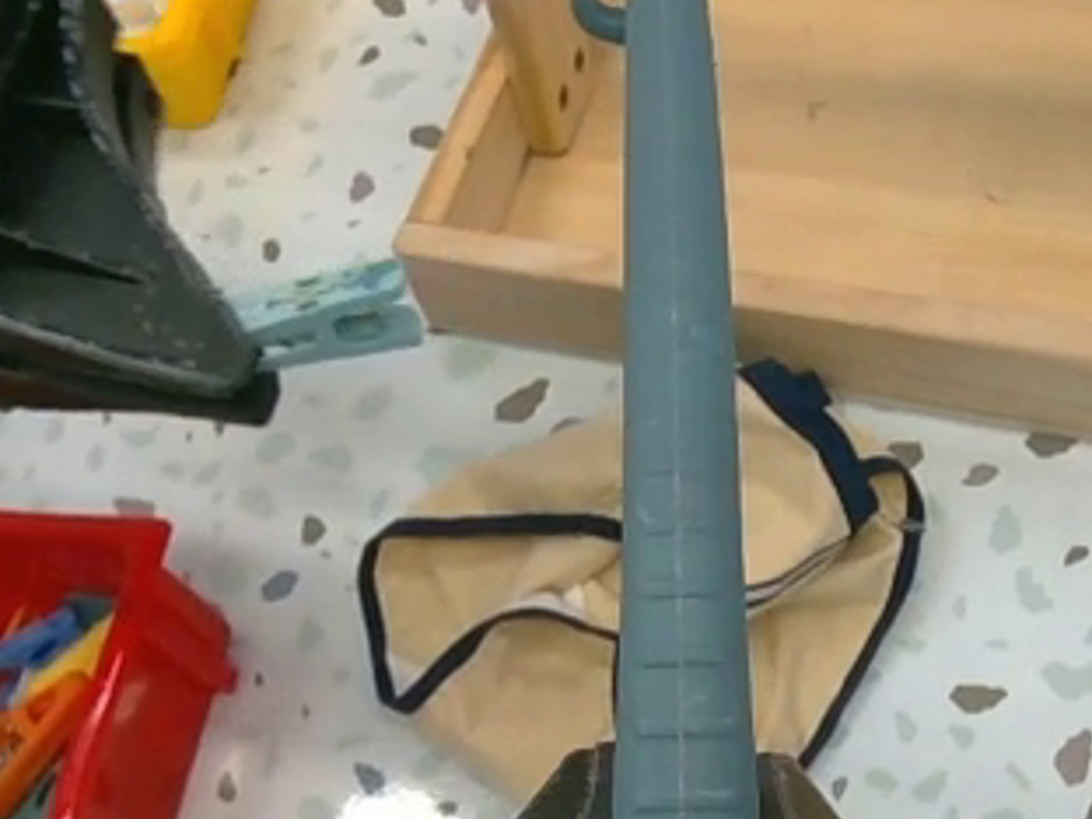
max dimension of the teal clip at pixel (x=334, y=316) (cm): 3.9
the teal clip at pixel (x=334, y=316) physical width (cm): 1.9
camera range to the teal clip at pixel (x=334, y=316) (cm): 32.3
